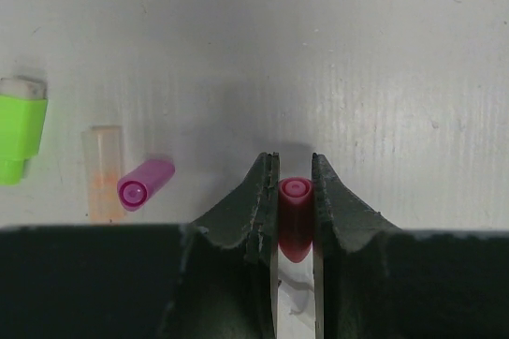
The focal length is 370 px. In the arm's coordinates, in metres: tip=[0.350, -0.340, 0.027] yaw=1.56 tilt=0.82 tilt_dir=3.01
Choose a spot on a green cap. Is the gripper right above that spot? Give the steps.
Green cap: at (21, 116)
Going straight down, the gripper lands at: (298, 162)
Gap right in the picture ≈ -0.105 m
Gap up in the picture ≈ 0.018 m
Picture right, in the arm's axes = (cos(yaw), sin(yaw)) = (cos(1.56), sin(1.56)) = (0.011, 1.000)
Picture up, in the arm's axes = (-sin(yaw), cos(yaw)) = (-1.000, 0.011)
Move = gap right · picture right + gap up · picture up = -0.105 · (0.011, 1.000) + 0.018 · (-1.000, 0.011) = (-0.019, -0.105) m
Goal = tip + move = (0.350, -0.340) + (-0.019, -0.105) = (0.331, -0.445) m
Length of the move = √((-0.019)² + (-0.105)²) = 0.107 m
Lined up (within 0.02 m)? 0.107 ≥ 0.02, so no
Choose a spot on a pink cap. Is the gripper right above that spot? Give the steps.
Pink cap: at (136, 188)
Going straight down, the gripper lands at: (298, 162)
Gap right in the picture ≈ -0.058 m
Gap up in the picture ≈ -0.005 m
Picture right, in the arm's axes = (cos(yaw), sin(yaw)) = (cos(1.56), sin(1.56)) = (0.011, 1.000)
Picture up, in the arm's axes = (-sin(yaw), cos(yaw)) = (-1.000, 0.011)
Move = gap right · picture right + gap up · picture up = -0.058 · (0.011, 1.000) + (-0.005) · (-1.000, 0.011) = (0.004, -0.058) m
Goal = tip + move = (0.350, -0.340) + (0.004, -0.058) = (0.354, -0.398) m
Length of the move = √(0.004² + (-0.058)²) = 0.058 m
Lined up (within 0.02 m)? 0.058 ≥ 0.02, so no
